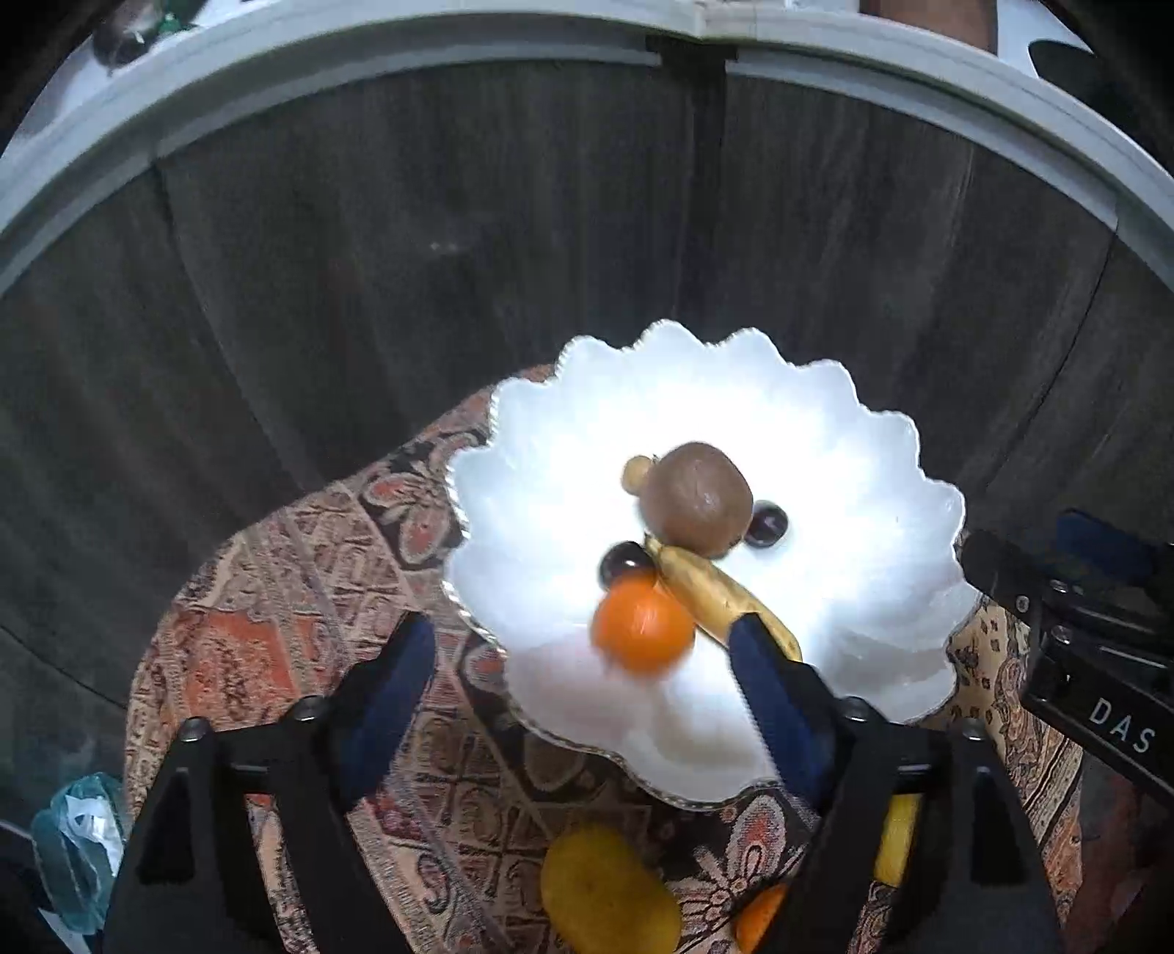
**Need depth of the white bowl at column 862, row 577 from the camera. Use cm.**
23.0cm.

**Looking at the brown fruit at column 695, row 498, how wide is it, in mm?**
56mm.

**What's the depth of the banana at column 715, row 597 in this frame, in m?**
0.203m.

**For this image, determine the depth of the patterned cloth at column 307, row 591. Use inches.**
9.5in.

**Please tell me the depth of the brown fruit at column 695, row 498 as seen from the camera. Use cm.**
22.4cm.

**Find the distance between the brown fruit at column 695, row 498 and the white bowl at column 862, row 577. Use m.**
0.121m.

